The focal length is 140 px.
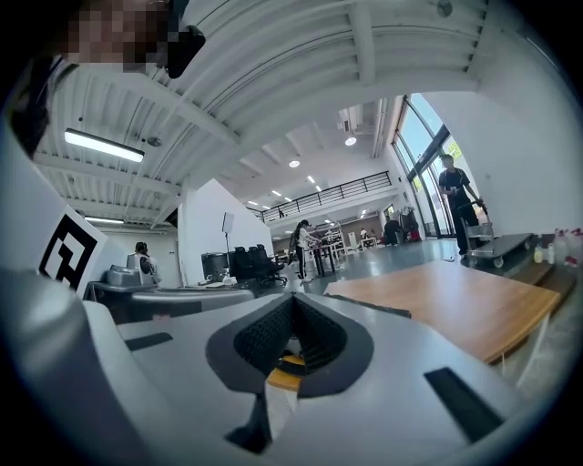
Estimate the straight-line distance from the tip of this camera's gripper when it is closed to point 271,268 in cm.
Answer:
373.1

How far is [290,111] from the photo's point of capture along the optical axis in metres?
1.516

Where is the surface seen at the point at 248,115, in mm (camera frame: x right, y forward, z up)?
(-642, 1551, 1577)

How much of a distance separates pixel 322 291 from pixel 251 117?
3181 mm

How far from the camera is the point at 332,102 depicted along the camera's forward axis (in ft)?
4.393

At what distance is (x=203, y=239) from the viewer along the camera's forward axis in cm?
280.0

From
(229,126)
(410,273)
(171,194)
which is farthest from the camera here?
(171,194)

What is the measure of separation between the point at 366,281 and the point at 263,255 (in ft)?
11.234

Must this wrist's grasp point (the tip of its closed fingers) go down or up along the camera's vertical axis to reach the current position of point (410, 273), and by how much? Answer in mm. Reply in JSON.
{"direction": "down", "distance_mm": 304}

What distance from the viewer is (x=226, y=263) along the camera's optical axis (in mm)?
3126

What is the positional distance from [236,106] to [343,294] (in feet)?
7.823

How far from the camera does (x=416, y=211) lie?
14.974 feet

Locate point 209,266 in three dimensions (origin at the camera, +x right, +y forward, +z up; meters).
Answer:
(-1.917, 2.747, -0.873)

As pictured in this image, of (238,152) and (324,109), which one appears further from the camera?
(238,152)

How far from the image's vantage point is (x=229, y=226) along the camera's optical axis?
2854 millimetres

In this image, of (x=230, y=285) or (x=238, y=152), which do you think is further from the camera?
(x=238, y=152)

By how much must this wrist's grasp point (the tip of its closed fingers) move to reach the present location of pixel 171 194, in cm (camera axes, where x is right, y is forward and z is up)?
(-286.5, 243.9, 83.6)

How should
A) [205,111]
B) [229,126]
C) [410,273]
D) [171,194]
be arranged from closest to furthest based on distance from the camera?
[410,273] → [205,111] → [229,126] → [171,194]

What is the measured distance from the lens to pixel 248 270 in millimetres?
3247

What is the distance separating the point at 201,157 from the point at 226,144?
596 mm

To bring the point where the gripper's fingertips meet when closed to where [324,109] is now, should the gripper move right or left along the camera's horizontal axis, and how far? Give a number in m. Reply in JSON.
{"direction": "right", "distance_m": 0.404}

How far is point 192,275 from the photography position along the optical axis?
2.260 m

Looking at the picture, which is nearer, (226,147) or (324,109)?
(324,109)

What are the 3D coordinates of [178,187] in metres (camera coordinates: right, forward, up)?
(-2.708, 2.605, 0.956)

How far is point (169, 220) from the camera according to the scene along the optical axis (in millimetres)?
3768

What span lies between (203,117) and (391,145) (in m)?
7.201

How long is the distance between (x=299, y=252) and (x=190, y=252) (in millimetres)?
2503
